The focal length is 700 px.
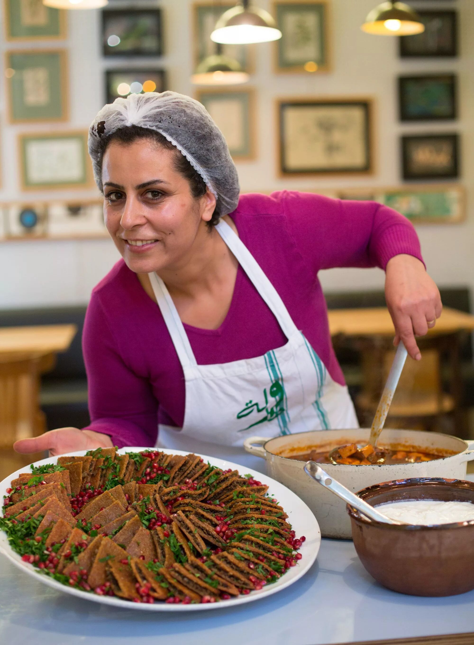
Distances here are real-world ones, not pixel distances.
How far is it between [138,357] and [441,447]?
79 cm

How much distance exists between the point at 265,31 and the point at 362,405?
241 centimetres

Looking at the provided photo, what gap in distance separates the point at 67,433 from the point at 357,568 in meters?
0.69

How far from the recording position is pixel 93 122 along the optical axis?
1633mm

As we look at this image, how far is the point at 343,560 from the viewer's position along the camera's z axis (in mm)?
1220

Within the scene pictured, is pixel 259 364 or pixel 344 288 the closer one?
pixel 259 364

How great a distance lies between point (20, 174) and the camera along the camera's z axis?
5.82 meters

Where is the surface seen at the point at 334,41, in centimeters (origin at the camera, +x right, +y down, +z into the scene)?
(82, -236, 589)

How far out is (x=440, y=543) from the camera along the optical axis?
99cm

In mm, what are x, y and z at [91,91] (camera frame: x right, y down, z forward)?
(-1205, -1910, 5789)

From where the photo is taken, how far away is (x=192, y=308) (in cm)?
186

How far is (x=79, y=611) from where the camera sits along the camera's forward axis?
1067mm

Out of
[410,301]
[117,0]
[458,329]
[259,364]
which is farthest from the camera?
[117,0]

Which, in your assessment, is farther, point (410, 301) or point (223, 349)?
point (223, 349)

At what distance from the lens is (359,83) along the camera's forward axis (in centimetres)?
595

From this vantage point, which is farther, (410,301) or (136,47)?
(136,47)

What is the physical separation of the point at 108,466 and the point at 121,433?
368 mm

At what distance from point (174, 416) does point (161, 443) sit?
0.41ft

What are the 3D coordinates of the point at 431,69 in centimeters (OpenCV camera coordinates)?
(167, -216, 599)

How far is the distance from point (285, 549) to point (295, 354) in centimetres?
79

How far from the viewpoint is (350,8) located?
5.84 m

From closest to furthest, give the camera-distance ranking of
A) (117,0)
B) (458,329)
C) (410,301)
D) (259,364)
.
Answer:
(410,301) < (259,364) < (458,329) < (117,0)

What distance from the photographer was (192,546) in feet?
3.60
